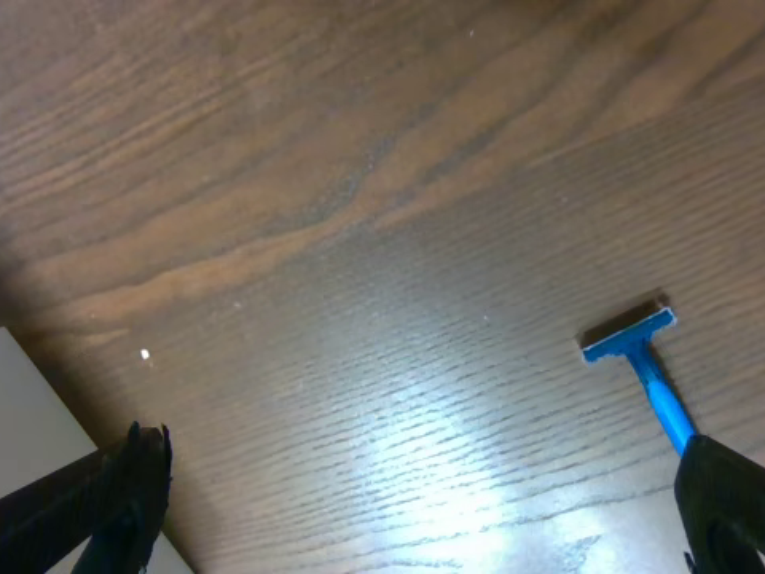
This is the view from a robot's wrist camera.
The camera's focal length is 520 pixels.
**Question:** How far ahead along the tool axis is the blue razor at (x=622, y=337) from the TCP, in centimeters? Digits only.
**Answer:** 12.6

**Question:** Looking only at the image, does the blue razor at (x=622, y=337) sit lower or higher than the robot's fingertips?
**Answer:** higher

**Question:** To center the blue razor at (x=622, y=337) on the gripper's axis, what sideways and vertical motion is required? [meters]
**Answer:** right 0.088, down 0.044

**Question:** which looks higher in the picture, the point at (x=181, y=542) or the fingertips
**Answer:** the fingertips

